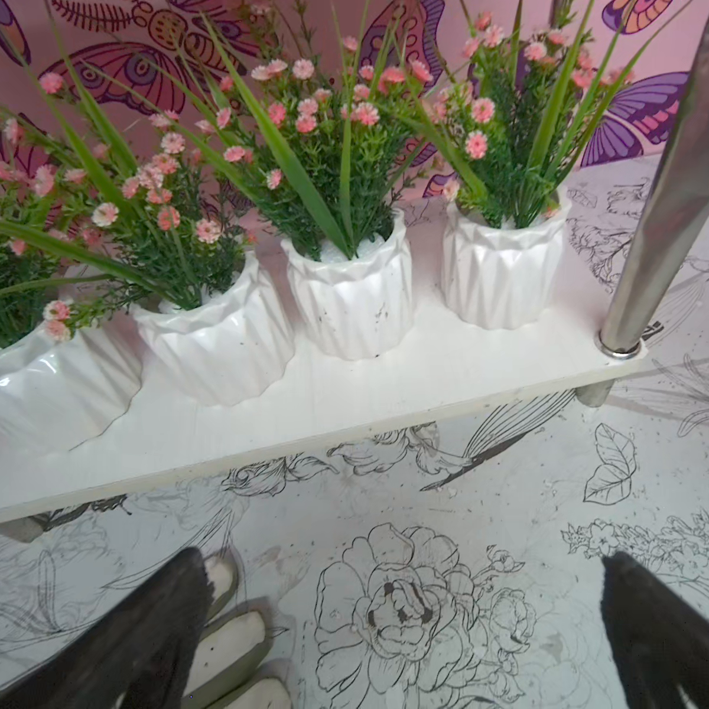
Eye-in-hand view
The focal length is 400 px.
In the photo, does the pink plant located at [478, 141] appear to the left of the hand?
no
In the image seen by the wrist camera, must the arm shift upward or downward to aim at the pink plant located at [478, 141]?
up
What's the remaining forward stroke to the pink plant located at [478, 141]?
5.5 inches
